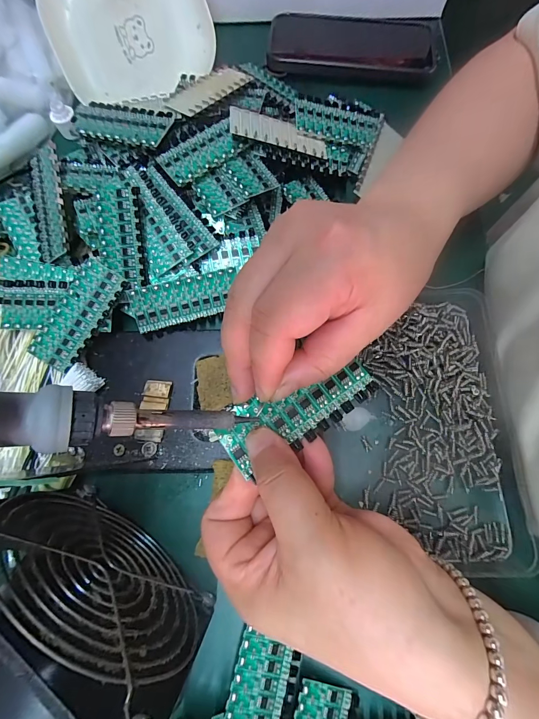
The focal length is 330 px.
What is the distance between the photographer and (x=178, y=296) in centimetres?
24.0

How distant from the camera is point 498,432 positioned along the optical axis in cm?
21.8

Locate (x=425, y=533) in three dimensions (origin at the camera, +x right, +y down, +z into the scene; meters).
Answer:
(0.100, 0.111, 0.211)

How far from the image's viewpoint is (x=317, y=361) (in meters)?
0.145

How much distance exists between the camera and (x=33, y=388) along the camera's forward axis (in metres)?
0.224

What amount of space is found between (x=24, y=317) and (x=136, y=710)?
0.232 m

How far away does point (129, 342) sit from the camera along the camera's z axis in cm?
24.3

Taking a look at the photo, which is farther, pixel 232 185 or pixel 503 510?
pixel 232 185

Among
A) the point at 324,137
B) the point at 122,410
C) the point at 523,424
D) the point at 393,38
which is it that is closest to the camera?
the point at 122,410

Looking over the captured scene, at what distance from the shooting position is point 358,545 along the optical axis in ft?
0.392

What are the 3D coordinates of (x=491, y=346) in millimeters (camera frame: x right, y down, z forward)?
(151, -9, 225)

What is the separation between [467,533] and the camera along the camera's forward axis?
8.22 inches

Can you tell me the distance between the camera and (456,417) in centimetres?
22.6

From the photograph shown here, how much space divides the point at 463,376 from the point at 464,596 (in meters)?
0.142

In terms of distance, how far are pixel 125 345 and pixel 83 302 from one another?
4.0cm

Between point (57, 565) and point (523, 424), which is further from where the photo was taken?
point (523, 424)

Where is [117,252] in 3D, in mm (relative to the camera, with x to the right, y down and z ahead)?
(-108, -77, 236)

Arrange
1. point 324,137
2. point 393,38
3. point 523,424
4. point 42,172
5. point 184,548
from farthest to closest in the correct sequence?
point 393,38 > point 324,137 > point 42,172 > point 184,548 > point 523,424

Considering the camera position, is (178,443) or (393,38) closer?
(178,443)

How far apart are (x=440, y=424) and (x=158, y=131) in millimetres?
297

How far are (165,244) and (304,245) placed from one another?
14.8cm

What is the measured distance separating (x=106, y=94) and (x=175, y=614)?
0.413 meters

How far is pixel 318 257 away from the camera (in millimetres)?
121
